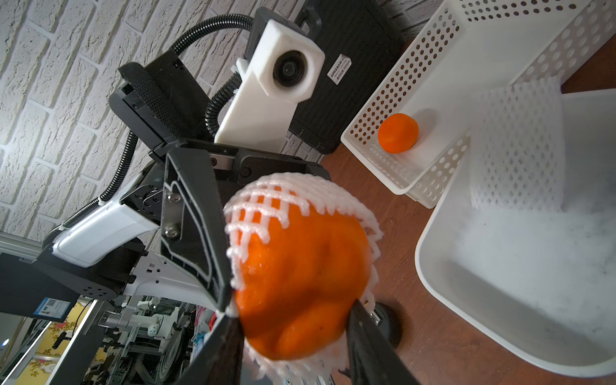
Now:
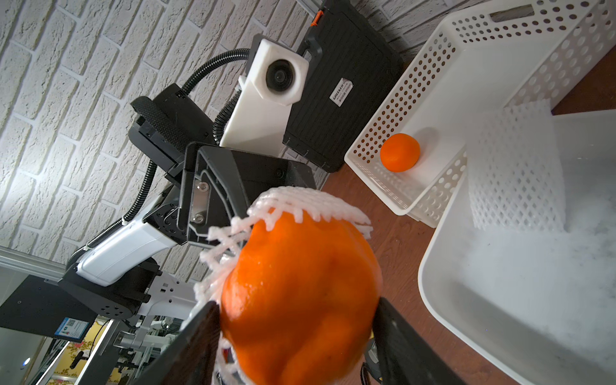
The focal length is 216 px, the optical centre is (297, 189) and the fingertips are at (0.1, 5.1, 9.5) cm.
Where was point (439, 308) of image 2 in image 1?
[434, 284]
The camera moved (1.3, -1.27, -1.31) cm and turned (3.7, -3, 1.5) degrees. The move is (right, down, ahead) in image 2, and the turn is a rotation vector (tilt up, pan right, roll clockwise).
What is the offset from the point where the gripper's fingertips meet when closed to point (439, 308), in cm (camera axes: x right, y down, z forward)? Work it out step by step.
Match in image 1: (434, 284)
Lens distortion: small
With the camera's turn undone = (434, 284) rotated by (-3.7, 3, -1.5) degrees = (458, 301)
Shift in x = 458 − 439 = 19 px
Pixels from centre = 458 − 297 = 161 px
Depth = (focal length × move right − pixels from centre × move ahead) ÷ shift = (216 × 1.3 − 161 × (-1.31)) ÷ 19 = (280.8 − (-210.91)) ÷ 19 = 491.71 ÷ 19 = 25.9 cm
Right of the camera ≈ 17.0 cm
Down from the camera ≈ 13.4 cm
Offset = (right, down, depth) − fingertips = (17.0, 13.4, 25.9) − (0.1, 5.1, 9.5) = (16.9, 8.3, 16.4) cm
If I closed now, would that point be between the fingertips? no
